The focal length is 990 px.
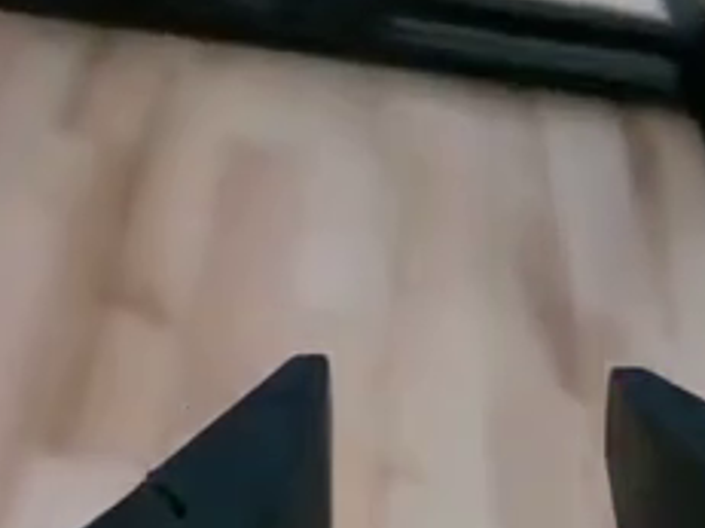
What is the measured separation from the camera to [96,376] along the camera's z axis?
0.406 metres

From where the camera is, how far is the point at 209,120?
20.57 inches

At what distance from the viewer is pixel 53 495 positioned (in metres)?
0.368

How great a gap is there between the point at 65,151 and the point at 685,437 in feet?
1.467

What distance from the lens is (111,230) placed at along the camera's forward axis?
1.512ft

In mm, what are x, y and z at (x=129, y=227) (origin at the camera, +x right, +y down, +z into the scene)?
(-103, -17, 464)

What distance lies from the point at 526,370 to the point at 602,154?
166mm

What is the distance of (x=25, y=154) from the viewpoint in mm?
488

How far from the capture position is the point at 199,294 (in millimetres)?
442

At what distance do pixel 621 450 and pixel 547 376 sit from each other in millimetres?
339

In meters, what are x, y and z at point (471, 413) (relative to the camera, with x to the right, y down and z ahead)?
(0.050, 0.062, 0.415)

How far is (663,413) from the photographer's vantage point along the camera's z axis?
0.090 meters

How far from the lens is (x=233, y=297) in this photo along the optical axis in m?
0.443

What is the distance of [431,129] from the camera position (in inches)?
21.24

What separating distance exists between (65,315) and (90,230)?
5.1cm

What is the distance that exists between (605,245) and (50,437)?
0.278 m

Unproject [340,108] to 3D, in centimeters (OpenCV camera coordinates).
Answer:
(-0.6, -8.6, 54.2)

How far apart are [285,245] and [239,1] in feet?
0.575
